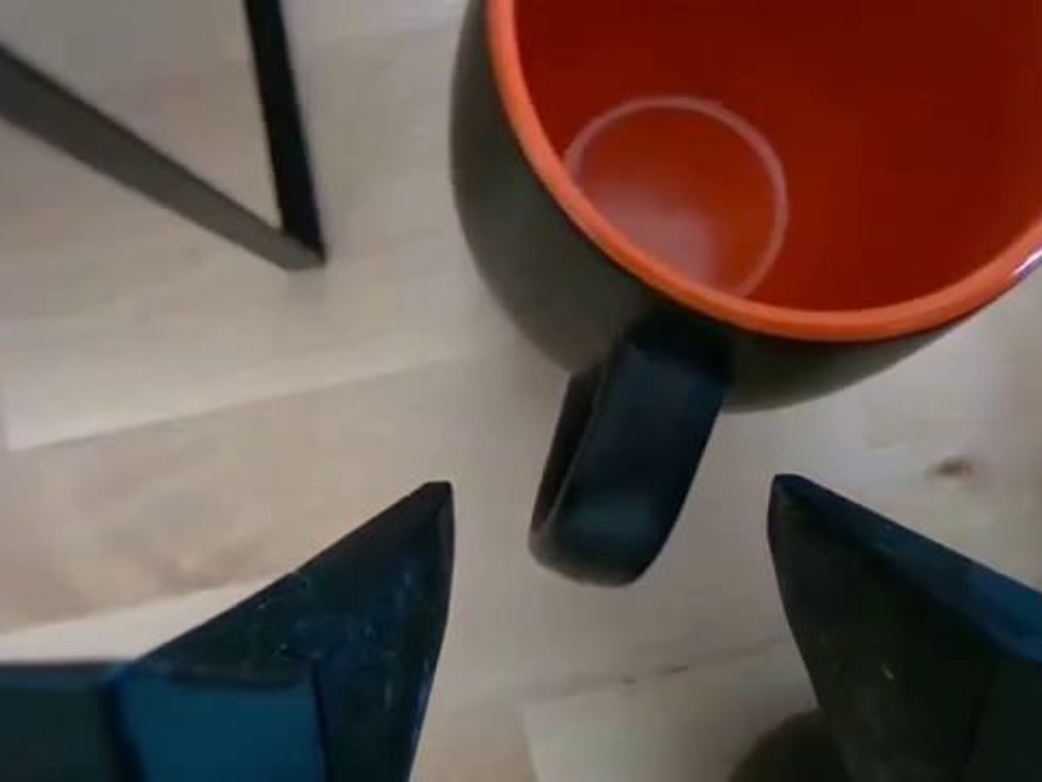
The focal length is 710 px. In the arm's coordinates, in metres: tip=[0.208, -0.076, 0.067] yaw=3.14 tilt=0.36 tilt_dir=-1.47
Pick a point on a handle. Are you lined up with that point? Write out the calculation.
Handle: pixel (643, 402)
Where the gripper would land: (616, 511)
Error right in the image ≈ 0.004 m
Error up in the image ≈ 0.017 m
Image right, in the arm's axes = (cos(yaw), sin(yaw)) = (cos(3.14), sin(3.14)) = (-1.000, 0.002)
Image up, in the arm's axes = (-sin(yaw), cos(yaw)) = (-0.002, -1.000)
Move = error right × image right + error up × image up = 0.004 × (-1.000, 0.002) + 0.017 × (-0.002, -1.000) = (-0.004, -0.017) m
New position = tip + move = (0.208, -0.076) + (-0.004, -0.017) = (0.204, -0.093) m
Distance to move = √((-0.004)² + (-0.017)²) = 0.017 m
Lined up (within 0.02 m)? 0.017 < 0.02, so yes
